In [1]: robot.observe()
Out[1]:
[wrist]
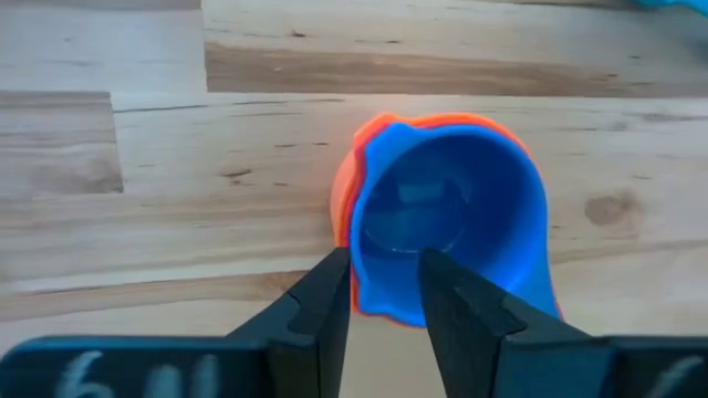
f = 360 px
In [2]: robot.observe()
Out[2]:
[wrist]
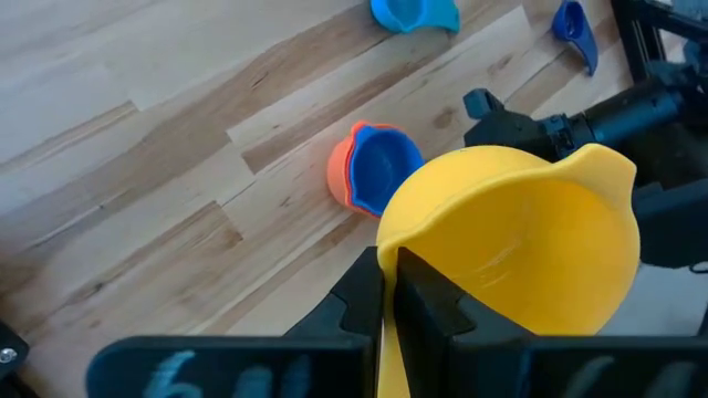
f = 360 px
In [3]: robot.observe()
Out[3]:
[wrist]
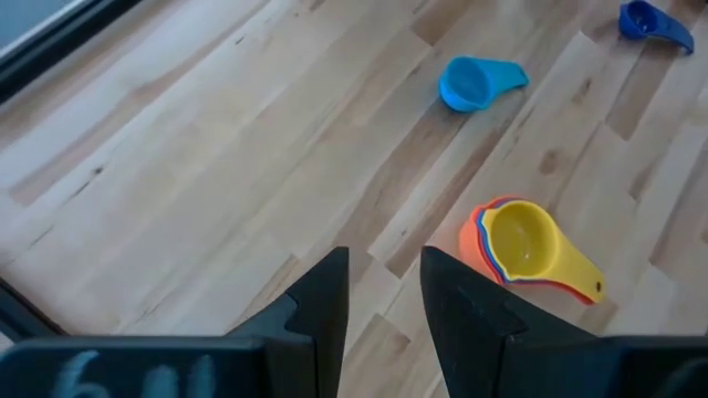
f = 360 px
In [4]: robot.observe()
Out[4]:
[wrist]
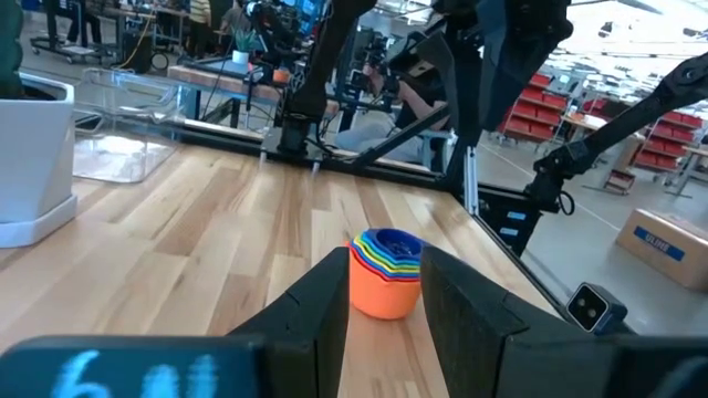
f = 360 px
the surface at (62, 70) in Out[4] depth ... 349 centimetres
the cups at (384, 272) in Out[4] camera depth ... 34 centimetres
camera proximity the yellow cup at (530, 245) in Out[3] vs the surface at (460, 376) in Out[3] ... the surface at (460, 376) in Out[3]
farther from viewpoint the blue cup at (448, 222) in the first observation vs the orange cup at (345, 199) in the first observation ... the blue cup
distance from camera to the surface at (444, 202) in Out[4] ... 74 centimetres
